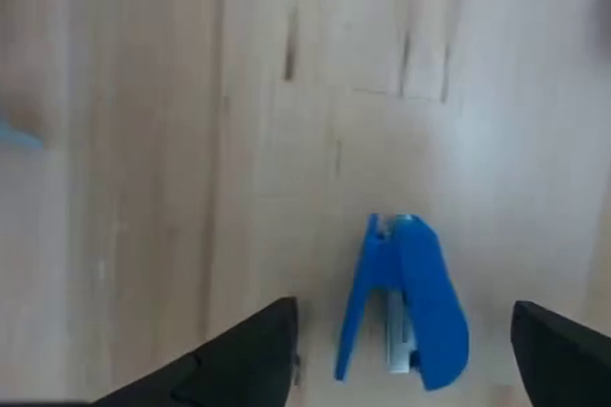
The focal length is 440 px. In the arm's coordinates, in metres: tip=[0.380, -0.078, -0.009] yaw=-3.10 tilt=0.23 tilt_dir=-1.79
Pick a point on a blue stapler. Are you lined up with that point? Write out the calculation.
Blue stapler: at (403, 301)
Going straight down, the gripper lands at: (407, 317)
Gap right in the image: about -0.003 m
Gap up in the image: about 0.007 m
Image right, in the arm's axes = (cos(yaw), sin(yaw)) = (cos(-3.10), sin(-3.10)) = (-0.999, -0.042)
Image up, in the arm's axes = (-sin(yaw), cos(yaw)) = (0.042, -0.999)
Move = gap right * image right + gap up * image up = -0.003 * (-0.999, -0.042) + 0.007 * (0.042, -0.999) = (0.003, -0.007) m
Goal = tip + move = (0.380, -0.078) + (0.003, -0.007) = (0.383, -0.085) m
Distance to move = sqrt(0.003^2 + (-0.007)^2) = 0.008 m
Lined up (within 0.02 m)? 0.008 < 0.02, so yes
